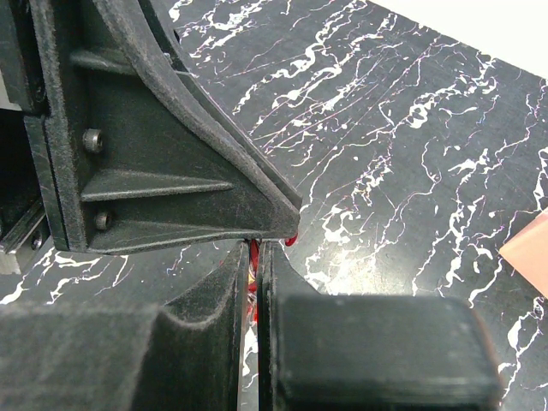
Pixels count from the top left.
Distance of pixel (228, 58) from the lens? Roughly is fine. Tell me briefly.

Along the camera's viewing axis, pixel (228, 58) is 46 centimetres out.

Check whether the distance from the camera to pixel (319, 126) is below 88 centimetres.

yep

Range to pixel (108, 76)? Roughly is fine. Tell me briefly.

From the lens, pixel (108, 76) is about 9 centimetres away.

